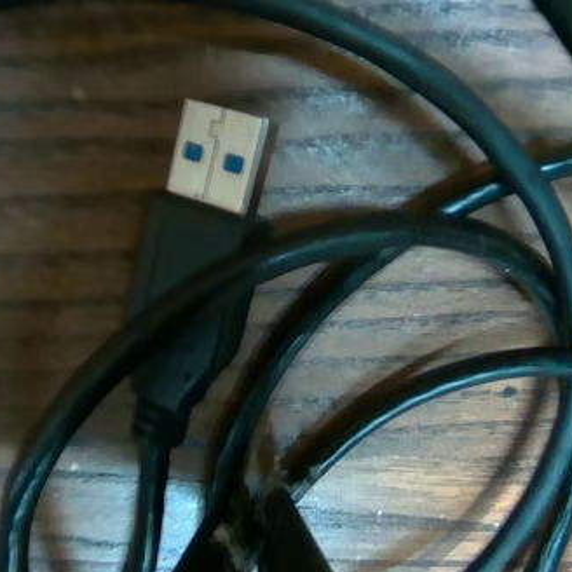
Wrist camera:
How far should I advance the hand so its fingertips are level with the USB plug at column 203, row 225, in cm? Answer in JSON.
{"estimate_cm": 0.5}
